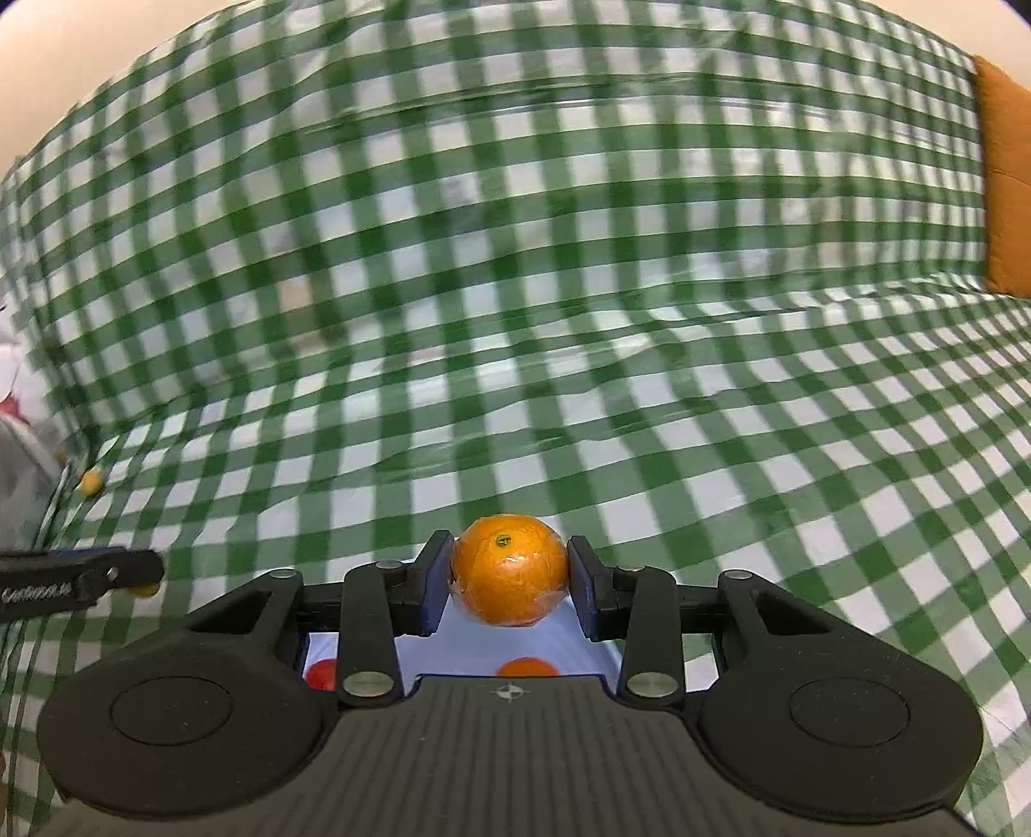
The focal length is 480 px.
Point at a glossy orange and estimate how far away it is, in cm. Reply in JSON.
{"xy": [508, 570], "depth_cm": 12.2}
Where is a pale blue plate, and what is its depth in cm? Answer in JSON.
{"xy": [477, 644], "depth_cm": 24.1}
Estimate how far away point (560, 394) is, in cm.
39.0
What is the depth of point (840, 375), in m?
0.37
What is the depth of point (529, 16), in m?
0.34
